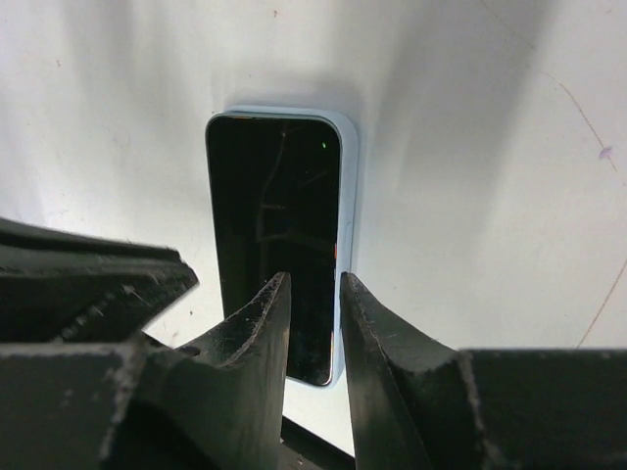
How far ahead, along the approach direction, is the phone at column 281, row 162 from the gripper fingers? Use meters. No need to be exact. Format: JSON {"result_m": 0.06}
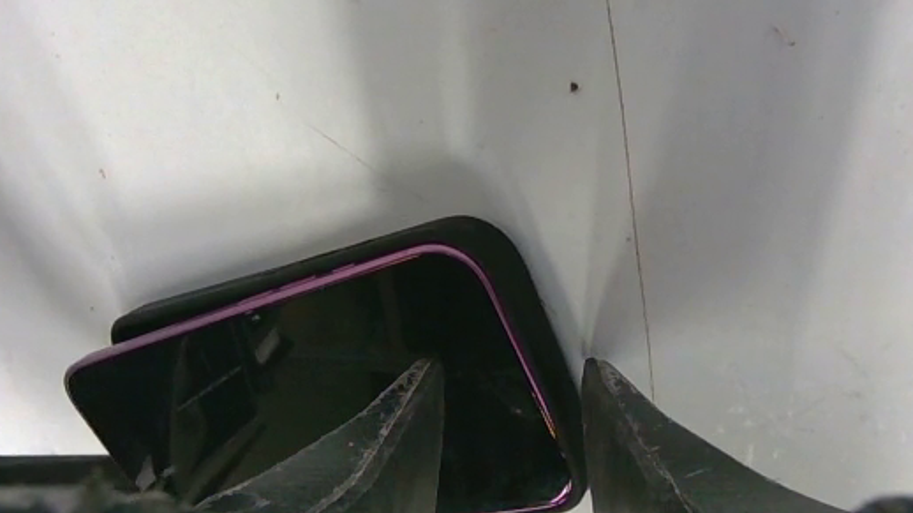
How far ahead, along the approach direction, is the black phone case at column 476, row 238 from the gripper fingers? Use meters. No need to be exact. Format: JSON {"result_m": 0.02}
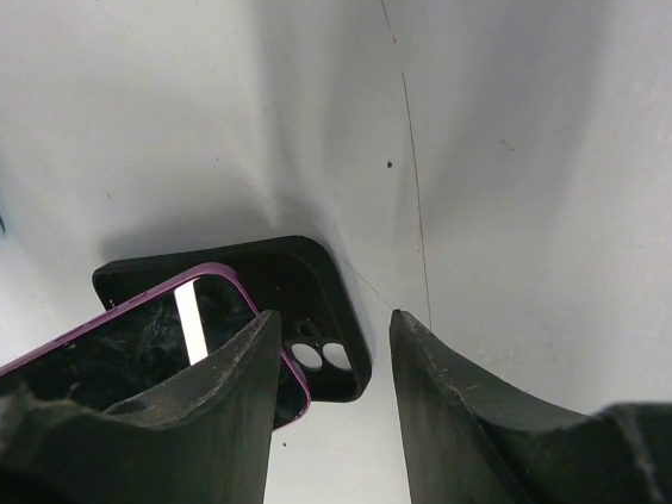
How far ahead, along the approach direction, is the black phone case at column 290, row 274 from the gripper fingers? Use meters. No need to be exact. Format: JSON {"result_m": 0.03}
